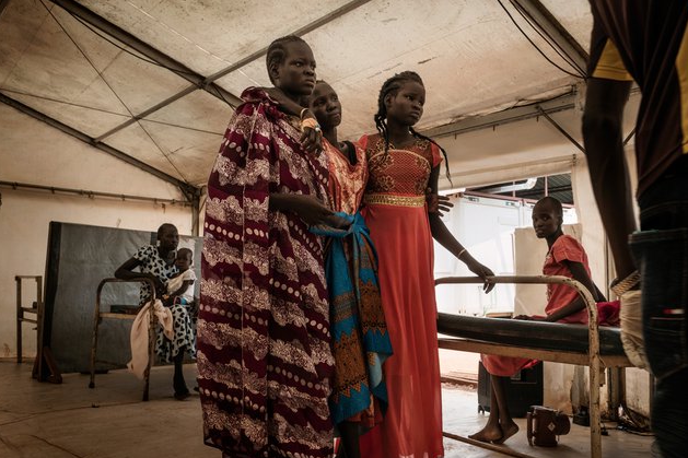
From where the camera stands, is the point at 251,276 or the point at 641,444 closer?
the point at 251,276

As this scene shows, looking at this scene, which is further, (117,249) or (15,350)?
(15,350)

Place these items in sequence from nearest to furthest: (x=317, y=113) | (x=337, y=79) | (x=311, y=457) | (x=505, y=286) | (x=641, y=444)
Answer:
1. (x=311, y=457)
2. (x=317, y=113)
3. (x=641, y=444)
4. (x=337, y=79)
5. (x=505, y=286)

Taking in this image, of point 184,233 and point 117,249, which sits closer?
point 117,249

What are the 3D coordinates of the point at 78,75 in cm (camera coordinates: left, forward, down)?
(379, 734, -219)

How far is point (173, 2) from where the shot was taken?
5344 millimetres

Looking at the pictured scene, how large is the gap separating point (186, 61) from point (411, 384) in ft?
18.2

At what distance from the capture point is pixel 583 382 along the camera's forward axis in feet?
15.1

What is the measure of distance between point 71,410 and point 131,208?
21.3 ft

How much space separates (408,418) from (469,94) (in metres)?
4.01

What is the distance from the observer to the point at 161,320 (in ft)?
15.5

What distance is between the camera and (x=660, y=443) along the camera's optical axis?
2.27 ft

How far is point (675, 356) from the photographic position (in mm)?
662

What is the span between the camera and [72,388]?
16.8 ft

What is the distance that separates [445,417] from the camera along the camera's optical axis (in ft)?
14.0

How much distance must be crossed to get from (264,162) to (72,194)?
869cm

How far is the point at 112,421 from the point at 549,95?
186 inches

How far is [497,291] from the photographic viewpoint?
42.9ft

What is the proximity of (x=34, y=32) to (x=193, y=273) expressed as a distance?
4064mm

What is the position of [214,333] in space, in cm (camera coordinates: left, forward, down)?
(45, 179, 37)

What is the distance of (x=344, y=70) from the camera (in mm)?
5486

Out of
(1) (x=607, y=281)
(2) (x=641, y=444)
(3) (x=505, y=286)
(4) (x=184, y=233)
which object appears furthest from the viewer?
(3) (x=505, y=286)

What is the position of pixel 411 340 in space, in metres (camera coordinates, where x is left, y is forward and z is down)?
(-0.30, 2.24, 0.49)
